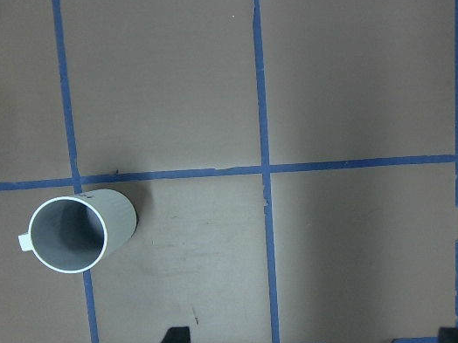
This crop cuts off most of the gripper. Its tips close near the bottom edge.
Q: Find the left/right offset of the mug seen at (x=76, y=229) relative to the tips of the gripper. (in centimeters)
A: 26.5 cm left
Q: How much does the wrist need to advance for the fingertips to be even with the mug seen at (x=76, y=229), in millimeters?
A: 342 mm
